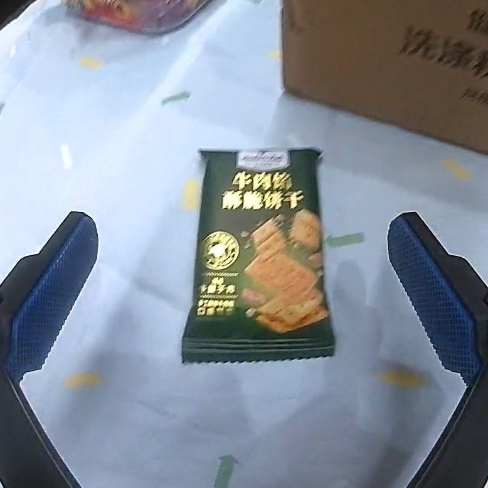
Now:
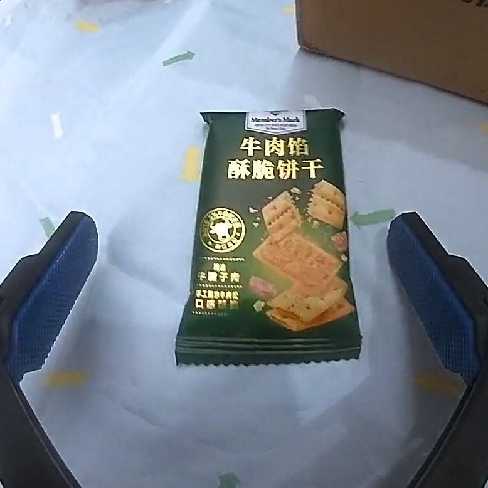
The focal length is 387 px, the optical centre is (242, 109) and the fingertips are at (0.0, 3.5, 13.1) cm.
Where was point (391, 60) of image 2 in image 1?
[364, 105]
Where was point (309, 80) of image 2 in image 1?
[292, 121]
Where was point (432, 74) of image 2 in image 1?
[400, 117]
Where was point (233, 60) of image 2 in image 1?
[224, 100]
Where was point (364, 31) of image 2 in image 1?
[341, 80]
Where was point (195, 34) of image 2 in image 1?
[190, 75]
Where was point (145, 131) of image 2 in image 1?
[148, 164]
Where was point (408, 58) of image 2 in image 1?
[379, 103]
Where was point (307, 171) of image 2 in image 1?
[290, 201]
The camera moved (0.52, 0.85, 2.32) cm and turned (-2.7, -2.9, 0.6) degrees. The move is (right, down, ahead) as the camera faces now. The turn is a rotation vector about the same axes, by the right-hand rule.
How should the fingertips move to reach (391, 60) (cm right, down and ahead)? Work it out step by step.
Same point in image 1: (364, 105)
Lens distortion: too large to triangulate
Estimated depth ≈ 14.5 cm
Right of the camera ≈ 5.9 cm
Down from the camera ≈ -2.0 cm
Offset = (right, down, depth) - fingertips = (5.9, -2.0, 14.5) - (0.0, 3.5, 13.1) = (5.9, -5.5, 1.4) cm
If I closed now, would that point be between the fingertips? no
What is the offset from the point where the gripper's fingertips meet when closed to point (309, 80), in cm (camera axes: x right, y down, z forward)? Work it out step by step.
Same point in image 1: (292, 121)
Lens distortion: small
With the camera's turn undone = (292, 121) rotated by (2.7, 2.9, -0.6) degrees = (312, 102)
Disparity in y = 102 - 80 = 22 px
Pixels from centre = 102 - 109 = -7 px
Depth = (focal length × move down - pixels from centre × move ahead) / disparity = (387 × 0.85 - (-7) × 2.32) / 22 = (328.95 - (-16.24)) / 22 = 345.19 / 22 = 15.7 cm
Right of the camera = (x - centre x) × depth / focal length = (309 - 242) × 15.7 / 387 = 2.7 cm
Down from the camera = (y - centre y) × depth / focal length = (80 - 109) × 15.7 / 387 = -1.2 cm
Offset = (right, down, depth) - fingertips = (2.7, -1.2, 15.7) - (0.0, 3.5, 13.1) = (2.7, -4.7, 2.6) cm
If I closed now, would that point be between the fingertips? no
